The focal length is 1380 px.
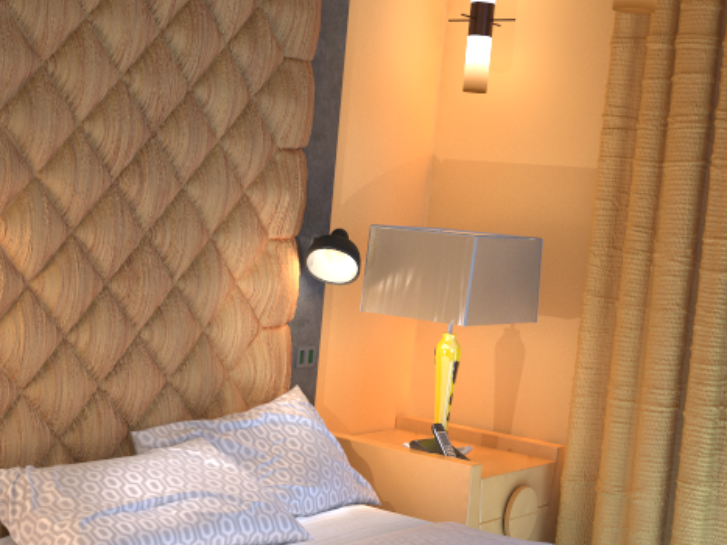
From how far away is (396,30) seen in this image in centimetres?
509

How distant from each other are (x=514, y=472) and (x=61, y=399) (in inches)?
66.5

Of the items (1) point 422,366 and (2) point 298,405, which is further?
(1) point 422,366

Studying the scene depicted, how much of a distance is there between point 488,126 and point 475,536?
1864mm

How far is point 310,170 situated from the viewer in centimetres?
467

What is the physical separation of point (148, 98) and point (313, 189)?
0.90 m

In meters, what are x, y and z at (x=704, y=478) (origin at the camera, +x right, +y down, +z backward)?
(1.11, 0.67, -4.55)

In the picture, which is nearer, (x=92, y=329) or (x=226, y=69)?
(x=92, y=329)

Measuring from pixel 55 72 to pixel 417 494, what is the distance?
6.13 feet

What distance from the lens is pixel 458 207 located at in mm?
5318

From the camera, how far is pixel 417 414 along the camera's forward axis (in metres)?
5.42

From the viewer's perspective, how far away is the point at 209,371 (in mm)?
4267

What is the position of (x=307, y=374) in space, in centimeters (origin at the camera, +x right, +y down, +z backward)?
(-20, 35, -477)

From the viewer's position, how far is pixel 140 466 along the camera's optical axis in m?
3.75

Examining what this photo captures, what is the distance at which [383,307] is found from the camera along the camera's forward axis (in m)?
4.67

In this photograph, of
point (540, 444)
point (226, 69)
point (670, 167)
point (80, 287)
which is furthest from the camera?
point (540, 444)

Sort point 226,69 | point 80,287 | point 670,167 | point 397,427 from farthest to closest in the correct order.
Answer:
point 397,427 → point 670,167 → point 226,69 → point 80,287

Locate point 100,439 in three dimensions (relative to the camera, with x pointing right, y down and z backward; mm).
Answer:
(-752, 478, -3897)

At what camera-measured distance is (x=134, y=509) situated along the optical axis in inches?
139

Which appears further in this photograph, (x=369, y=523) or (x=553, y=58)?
(x=553, y=58)

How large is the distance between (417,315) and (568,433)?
2.35 feet

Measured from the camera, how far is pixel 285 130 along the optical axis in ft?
14.7

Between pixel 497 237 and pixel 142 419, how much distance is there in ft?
4.38
